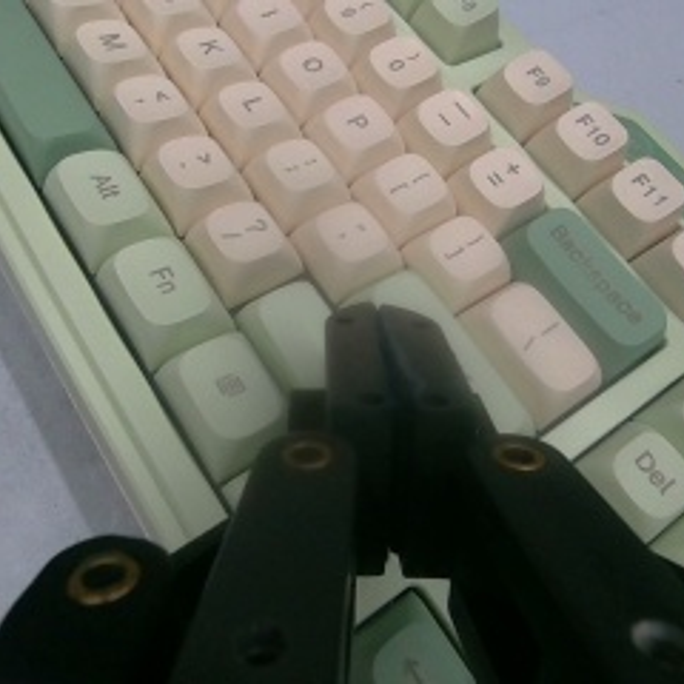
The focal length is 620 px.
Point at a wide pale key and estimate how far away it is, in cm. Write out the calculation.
Pixel: (528, 334)
Edges: (495, 294), (574, 402)
Span in pixels = √((574 − 495)² + (402 − 294)²) = 134 px
True span ≈ 2.5 cm
Depth = focal length × true span ÷ span in pixels = 620 × 2.5 ÷ 134 = 11.6 cm
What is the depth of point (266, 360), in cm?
11.1
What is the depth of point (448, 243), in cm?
12.6
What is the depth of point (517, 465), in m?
0.071
